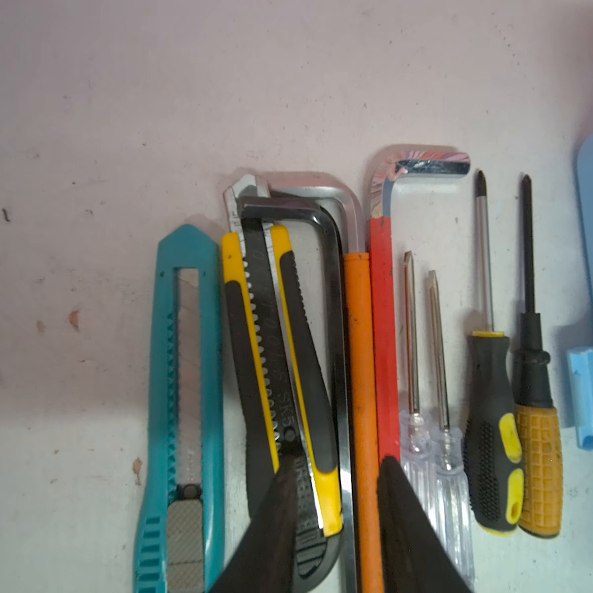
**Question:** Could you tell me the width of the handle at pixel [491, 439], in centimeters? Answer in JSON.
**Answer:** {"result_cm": 2.2}

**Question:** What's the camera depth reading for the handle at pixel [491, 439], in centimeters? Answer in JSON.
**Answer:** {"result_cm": 14.9}

